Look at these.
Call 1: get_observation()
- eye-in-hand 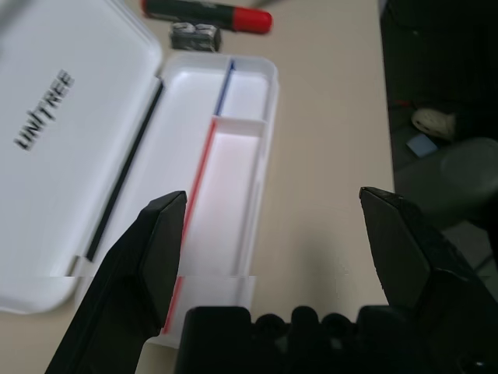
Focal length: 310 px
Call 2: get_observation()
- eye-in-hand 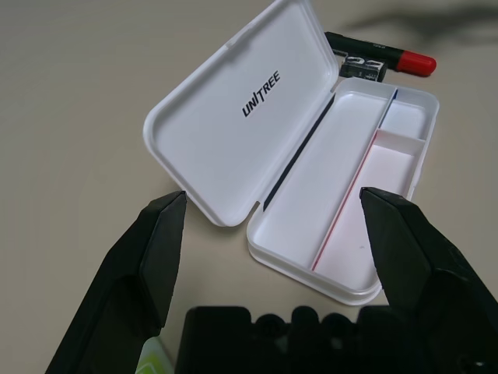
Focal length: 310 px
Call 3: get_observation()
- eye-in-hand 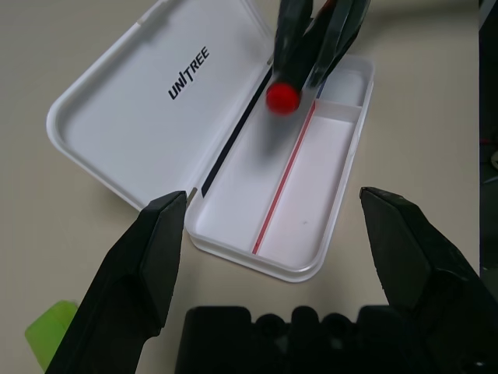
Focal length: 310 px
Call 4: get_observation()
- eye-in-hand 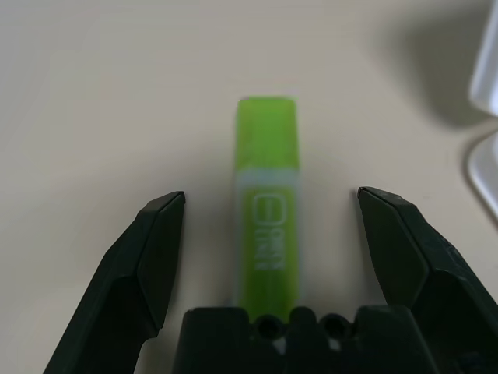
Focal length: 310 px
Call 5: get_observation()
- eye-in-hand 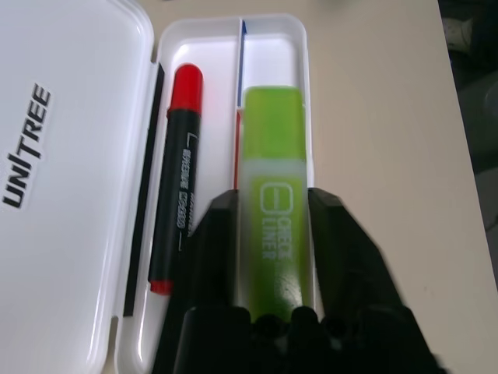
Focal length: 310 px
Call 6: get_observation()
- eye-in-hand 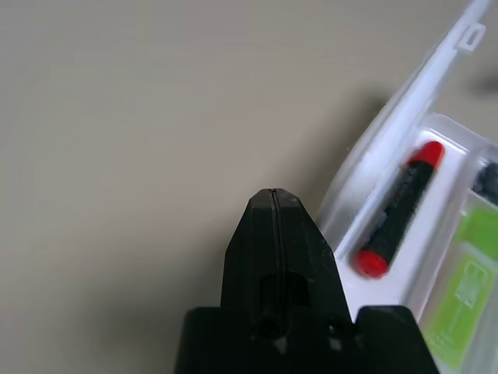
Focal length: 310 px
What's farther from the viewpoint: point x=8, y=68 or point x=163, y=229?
point x=8, y=68
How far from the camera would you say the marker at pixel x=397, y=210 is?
7.3 inches
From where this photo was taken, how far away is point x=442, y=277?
6.7 inches
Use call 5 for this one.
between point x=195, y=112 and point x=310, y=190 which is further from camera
point x=195, y=112
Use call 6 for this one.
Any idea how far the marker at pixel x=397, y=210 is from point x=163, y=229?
5.5 inches
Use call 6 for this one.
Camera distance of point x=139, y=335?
5.3 inches
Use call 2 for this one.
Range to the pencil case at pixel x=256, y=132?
8.8 inches
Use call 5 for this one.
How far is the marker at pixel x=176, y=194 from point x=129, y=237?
1.3 inches
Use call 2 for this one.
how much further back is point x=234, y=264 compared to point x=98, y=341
5.1 inches
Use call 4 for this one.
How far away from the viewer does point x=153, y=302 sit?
3.4 inches
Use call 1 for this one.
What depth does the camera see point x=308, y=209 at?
7.5 inches
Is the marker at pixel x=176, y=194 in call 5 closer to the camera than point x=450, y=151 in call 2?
yes
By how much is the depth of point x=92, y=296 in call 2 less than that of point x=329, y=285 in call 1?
3.8 inches
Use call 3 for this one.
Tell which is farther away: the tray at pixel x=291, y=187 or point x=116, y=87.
the tray at pixel x=291, y=187
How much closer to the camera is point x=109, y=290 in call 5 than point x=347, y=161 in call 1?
2.6 inches
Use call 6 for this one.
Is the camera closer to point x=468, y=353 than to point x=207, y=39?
yes
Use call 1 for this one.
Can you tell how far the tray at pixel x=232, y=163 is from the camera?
8.1 inches
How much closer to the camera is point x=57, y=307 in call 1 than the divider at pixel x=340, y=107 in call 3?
3.1 inches
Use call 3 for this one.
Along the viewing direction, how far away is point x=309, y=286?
6.9 inches
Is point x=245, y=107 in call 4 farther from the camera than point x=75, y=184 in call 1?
no
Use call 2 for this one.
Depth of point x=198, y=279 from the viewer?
7.6 inches
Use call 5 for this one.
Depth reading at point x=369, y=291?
2.9 inches
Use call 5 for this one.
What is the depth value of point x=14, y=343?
4.5 inches
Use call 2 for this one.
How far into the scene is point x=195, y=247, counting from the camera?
8.1 inches
